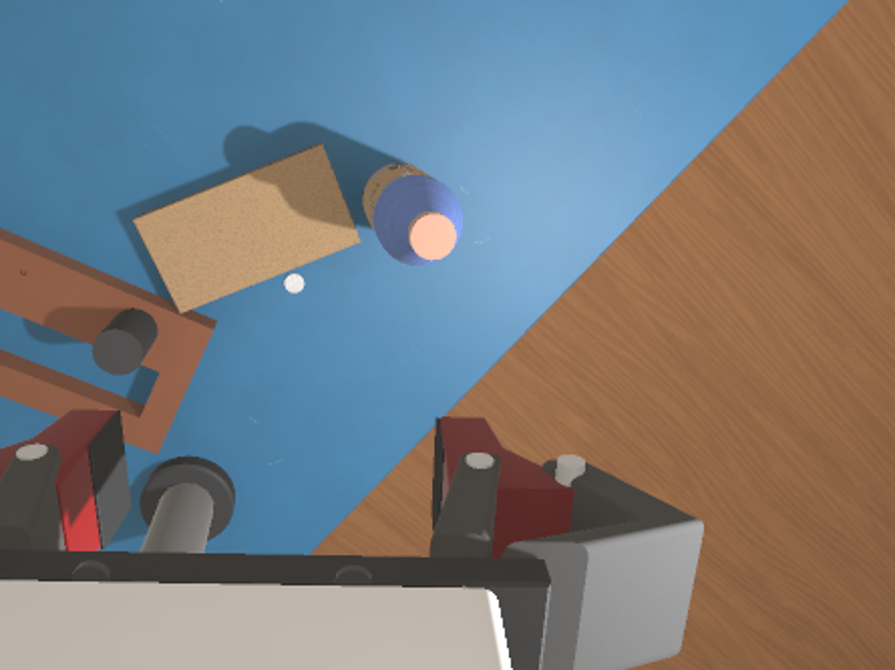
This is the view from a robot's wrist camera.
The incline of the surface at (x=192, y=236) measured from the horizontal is 0 deg.
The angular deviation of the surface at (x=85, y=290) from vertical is 89 deg.
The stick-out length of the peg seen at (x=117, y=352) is 62 mm.
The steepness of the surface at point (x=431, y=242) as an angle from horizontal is 0 deg.
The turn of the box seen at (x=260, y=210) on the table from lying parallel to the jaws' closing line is 22 deg.
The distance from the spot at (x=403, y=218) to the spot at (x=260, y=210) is 180 mm.
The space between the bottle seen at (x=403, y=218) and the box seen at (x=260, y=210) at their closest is 13 mm.
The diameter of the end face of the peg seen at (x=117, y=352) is 39 mm.
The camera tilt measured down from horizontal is 69 deg.
